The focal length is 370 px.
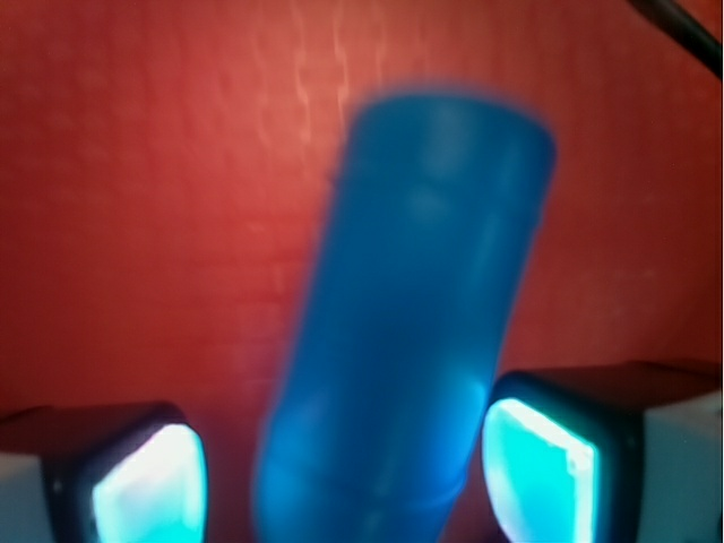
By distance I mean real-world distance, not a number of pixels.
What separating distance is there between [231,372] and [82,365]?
0.05 meters

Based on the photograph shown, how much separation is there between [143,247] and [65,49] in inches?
2.49

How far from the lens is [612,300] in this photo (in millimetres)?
112

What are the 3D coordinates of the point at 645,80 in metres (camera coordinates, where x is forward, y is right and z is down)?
(0.104, 0.092, -0.060)

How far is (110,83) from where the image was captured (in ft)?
0.33

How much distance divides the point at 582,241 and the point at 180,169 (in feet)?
0.40

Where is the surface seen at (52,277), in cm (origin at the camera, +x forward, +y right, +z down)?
(10.7, -8.8, 0.0)

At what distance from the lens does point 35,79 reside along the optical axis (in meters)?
0.10

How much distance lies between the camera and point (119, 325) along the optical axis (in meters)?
0.11

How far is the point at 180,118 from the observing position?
0.339 feet

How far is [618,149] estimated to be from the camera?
10.7 centimetres

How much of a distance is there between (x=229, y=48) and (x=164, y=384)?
0.326 ft

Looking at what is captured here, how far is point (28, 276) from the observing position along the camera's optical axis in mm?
106

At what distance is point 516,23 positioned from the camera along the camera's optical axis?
10.1 centimetres

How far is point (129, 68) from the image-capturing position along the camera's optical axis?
0.332ft

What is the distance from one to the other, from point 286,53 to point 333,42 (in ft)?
0.04

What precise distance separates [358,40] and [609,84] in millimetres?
76

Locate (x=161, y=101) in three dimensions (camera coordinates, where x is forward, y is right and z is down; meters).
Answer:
(0.103, -0.052, -0.050)
